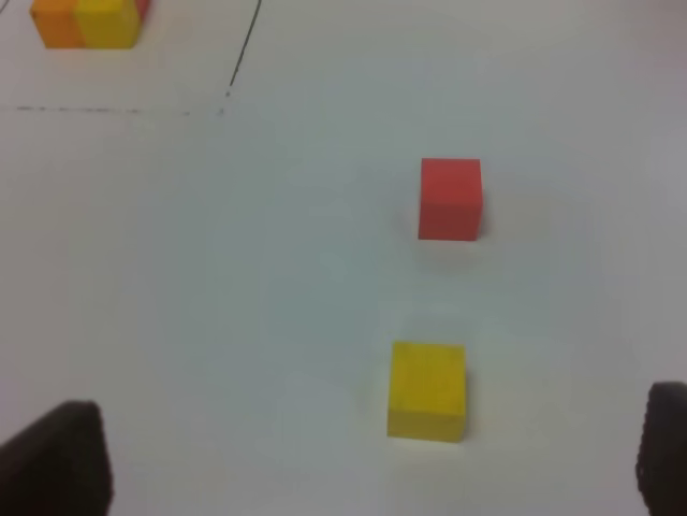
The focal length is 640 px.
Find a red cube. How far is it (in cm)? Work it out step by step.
Pixel: (450, 198)
Endpoints: (450, 240), (453, 159)
Size in the image = sqrt((453 - 450)**2 + (240 - 159)**2) = 81 px
Physical size ~ 5.6 cm
Distance = focal length * physical size / size in the image = 640 * 5.6 / 81 = 44.2 cm
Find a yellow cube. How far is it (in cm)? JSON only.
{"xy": [427, 391], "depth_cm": 34.5}
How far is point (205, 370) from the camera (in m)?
0.394
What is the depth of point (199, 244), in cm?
45.7
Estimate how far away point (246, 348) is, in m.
0.403
